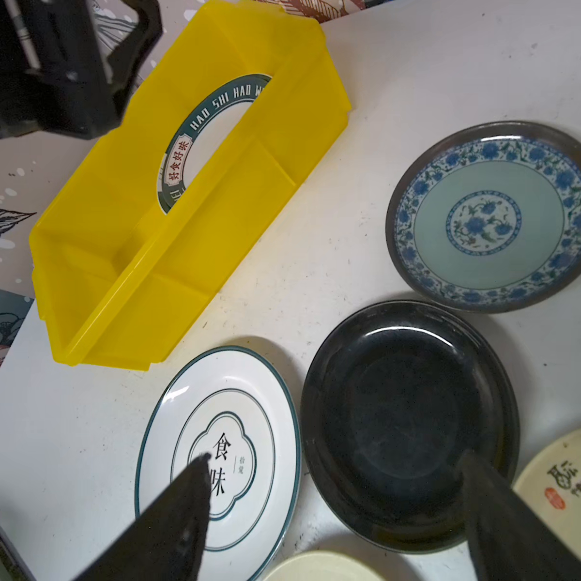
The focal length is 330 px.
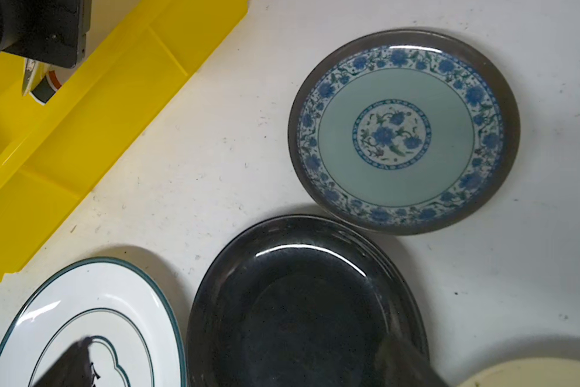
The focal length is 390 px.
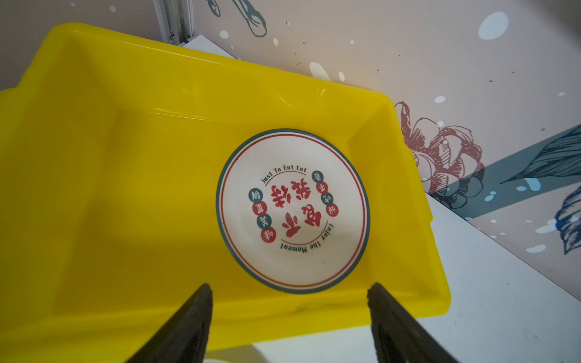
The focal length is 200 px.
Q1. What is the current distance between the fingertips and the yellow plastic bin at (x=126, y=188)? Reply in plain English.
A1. Distance is 22.3cm.

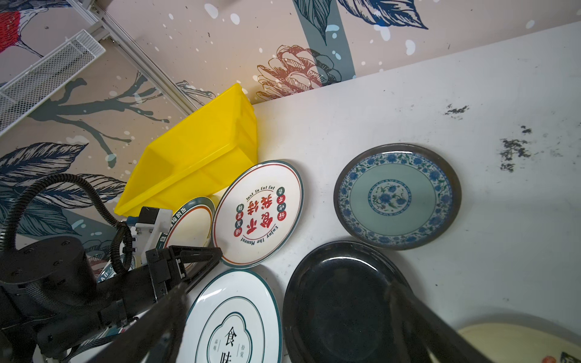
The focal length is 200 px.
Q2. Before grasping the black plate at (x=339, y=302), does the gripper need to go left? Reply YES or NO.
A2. NO

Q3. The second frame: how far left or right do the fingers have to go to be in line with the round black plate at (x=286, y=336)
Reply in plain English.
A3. 3.0cm to the right, approximately.

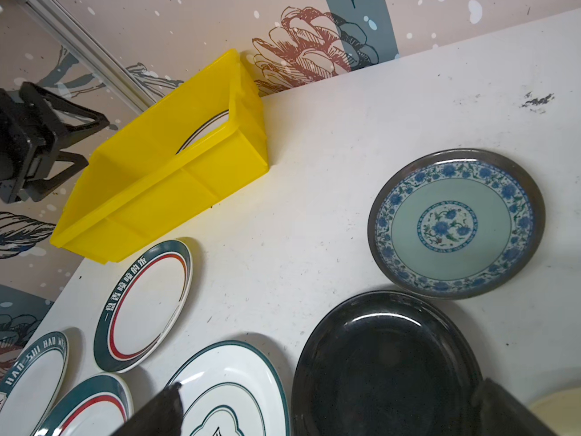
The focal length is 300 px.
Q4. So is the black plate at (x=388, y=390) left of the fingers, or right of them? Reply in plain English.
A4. Right.

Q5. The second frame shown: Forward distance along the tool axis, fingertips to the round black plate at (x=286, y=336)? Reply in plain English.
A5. 11.7cm forward.

